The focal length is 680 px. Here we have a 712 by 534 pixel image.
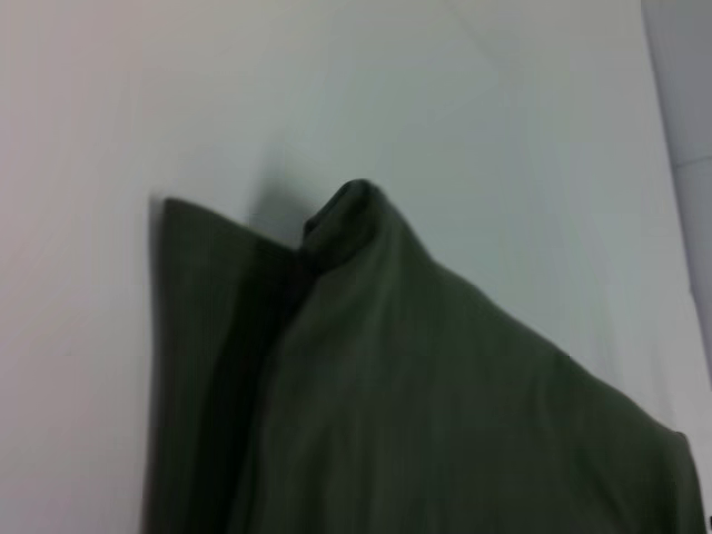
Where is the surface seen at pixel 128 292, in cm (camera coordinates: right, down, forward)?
(-6.2, 0.6, 19.4)

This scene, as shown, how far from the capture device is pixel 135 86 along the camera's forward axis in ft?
0.703

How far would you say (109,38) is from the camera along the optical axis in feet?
0.690

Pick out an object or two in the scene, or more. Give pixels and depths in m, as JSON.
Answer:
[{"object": "shirt", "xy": [423, 402], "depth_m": 0.295}, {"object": "white table", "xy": [224, 100], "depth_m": 0.245}]

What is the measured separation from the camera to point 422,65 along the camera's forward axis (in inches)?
15.34

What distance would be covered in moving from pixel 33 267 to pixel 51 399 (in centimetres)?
3.4

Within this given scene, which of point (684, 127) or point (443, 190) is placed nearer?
point (443, 190)

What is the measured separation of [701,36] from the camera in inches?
40.36

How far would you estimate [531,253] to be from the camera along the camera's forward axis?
0.460m

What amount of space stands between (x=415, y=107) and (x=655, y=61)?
84.9 centimetres

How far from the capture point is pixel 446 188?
14.81 inches

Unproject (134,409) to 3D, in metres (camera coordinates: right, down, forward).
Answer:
(-0.058, 0.038, 0.186)

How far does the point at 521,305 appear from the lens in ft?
1.389

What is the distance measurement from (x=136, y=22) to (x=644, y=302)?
0.601 metres

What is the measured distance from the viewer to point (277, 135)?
0.264 metres

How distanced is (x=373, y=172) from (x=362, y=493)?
14.5 cm

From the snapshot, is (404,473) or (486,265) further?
(486,265)

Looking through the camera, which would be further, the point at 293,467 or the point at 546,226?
the point at 546,226
